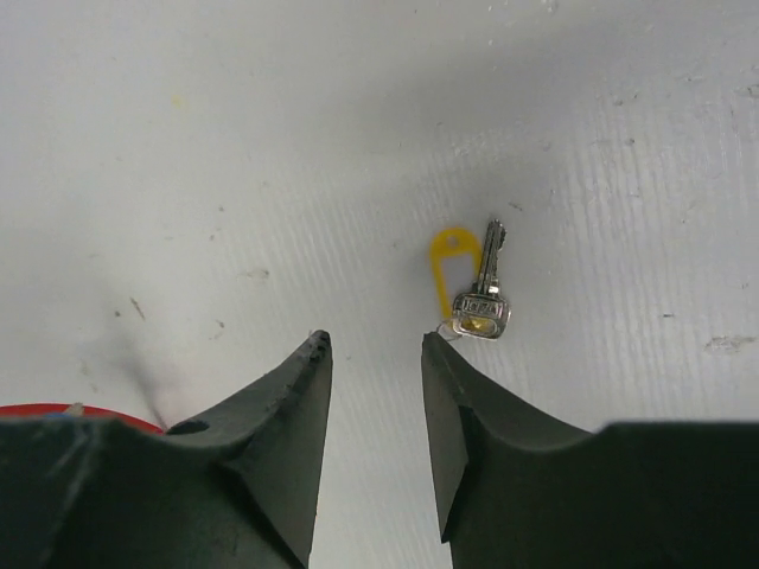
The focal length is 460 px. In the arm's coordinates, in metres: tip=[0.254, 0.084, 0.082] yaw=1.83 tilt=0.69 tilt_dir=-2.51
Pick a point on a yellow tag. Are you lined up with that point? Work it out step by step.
Yellow tag: at (454, 249)
Going straight down, the gripper lands at: (419, 291)
Offset right in the picture ≈ 0.016 m
Offset up in the picture ≈ 0.021 m
Picture right, in the arm's axes = (cos(yaw), sin(yaw)) = (cos(1.83), sin(1.83)) = (-0.256, 0.967)
Picture up, in the arm's axes = (-sin(yaw), cos(yaw)) = (-0.967, -0.256)
Move = offset right · picture right + offset up · picture up = 0.016 · (-0.256, 0.967) + 0.021 · (-0.967, -0.256) = (-0.024, 0.010) m
New position = tip + move = (0.254, 0.084) + (-0.024, 0.010) = (0.230, 0.094) m
Length of the move = √((-0.024)² + 0.010²) = 0.026 m
Lined up (within 0.02 m)? 0.026 ≥ 0.02, so no
